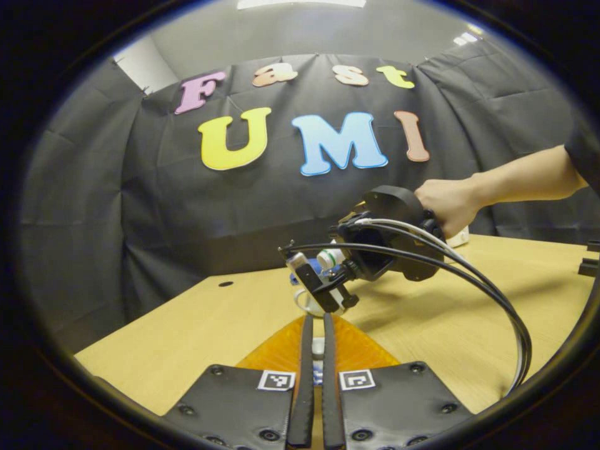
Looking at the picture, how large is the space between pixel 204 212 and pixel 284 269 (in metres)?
0.43

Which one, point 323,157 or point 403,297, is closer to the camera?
point 403,297

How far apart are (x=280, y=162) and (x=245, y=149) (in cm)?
17.5

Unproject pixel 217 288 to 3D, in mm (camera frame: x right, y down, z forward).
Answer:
(-301, 256, 643)

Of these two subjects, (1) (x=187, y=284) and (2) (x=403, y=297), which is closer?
(2) (x=403, y=297)

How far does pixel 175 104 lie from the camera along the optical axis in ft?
2.64

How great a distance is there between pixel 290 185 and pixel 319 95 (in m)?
0.55

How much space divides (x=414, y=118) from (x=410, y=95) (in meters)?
0.20

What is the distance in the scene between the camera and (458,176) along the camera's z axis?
0.75 metres

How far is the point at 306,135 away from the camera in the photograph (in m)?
0.78

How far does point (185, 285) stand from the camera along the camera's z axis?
812 millimetres

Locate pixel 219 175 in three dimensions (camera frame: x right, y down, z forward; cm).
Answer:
(-34.5, -24.0, 78.3)

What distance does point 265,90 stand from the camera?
0.79 metres

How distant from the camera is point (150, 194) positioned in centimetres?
77.9

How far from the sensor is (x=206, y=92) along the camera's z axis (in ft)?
2.63

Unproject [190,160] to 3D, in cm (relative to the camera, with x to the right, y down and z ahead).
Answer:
(-51.3, -33.9, 78.4)

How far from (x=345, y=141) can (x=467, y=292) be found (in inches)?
30.07

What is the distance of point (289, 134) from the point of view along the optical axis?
77.9cm

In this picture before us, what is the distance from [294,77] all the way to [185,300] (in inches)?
48.65

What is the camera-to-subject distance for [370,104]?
30.42 inches
